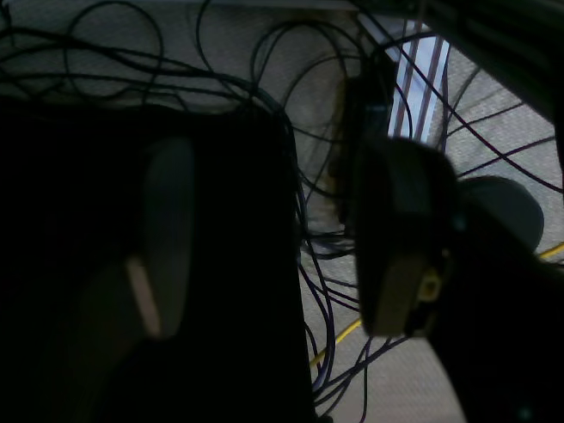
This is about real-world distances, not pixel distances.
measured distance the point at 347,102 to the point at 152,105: 11 in
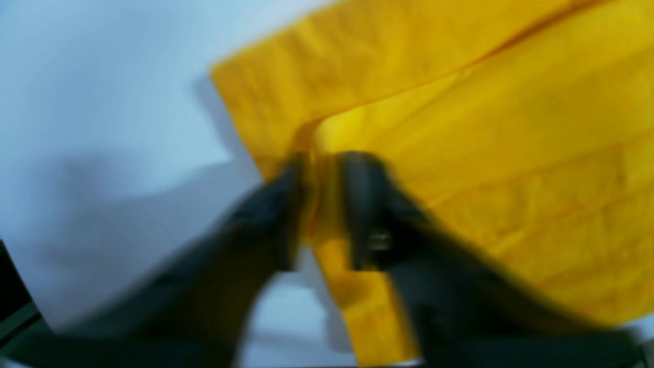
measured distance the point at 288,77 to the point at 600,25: 5 in
